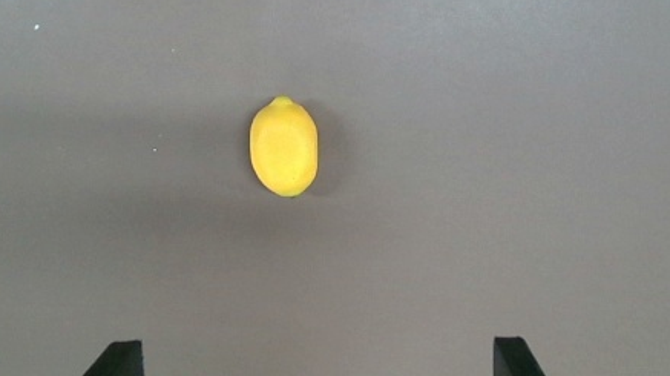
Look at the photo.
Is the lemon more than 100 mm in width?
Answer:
No
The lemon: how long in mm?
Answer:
~89 mm
